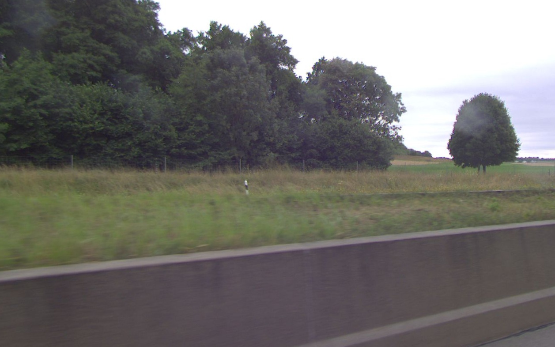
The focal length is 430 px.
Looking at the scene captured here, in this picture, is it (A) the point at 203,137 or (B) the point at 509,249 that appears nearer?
(B) the point at 509,249

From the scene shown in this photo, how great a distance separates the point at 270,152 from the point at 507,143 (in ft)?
92.0

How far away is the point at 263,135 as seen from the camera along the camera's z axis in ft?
127

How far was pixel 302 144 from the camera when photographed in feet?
146

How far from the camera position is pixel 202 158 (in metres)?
35.9

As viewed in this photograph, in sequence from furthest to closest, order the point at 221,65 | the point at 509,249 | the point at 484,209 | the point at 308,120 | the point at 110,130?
the point at 308,120, the point at 221,65, the point at 110,130, the point at 484,209, the point at 509,249

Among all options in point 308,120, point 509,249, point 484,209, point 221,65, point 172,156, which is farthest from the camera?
point 308,120

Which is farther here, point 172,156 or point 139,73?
point 139,73

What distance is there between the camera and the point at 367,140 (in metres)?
44.9

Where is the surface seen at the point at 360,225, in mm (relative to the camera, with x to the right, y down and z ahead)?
(737, 438, 3817)

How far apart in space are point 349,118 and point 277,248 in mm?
45366

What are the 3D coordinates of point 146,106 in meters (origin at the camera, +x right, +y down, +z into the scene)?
(-10.32, -5.12, 34.72)

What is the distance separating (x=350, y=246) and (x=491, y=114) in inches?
1972

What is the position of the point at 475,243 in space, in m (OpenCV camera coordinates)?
(1.76, 0.60, 3.82)

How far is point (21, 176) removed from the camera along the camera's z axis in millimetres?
22820

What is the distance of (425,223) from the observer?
4.08 metres

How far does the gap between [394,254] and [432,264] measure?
0.42 meters

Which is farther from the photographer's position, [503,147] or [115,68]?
[503,147]

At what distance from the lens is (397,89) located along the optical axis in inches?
2176

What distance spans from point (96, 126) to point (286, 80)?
22.9 meters

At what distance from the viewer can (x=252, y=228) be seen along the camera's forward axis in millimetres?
3114

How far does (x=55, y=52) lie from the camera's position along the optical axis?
120 ft

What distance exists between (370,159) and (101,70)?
2805cm
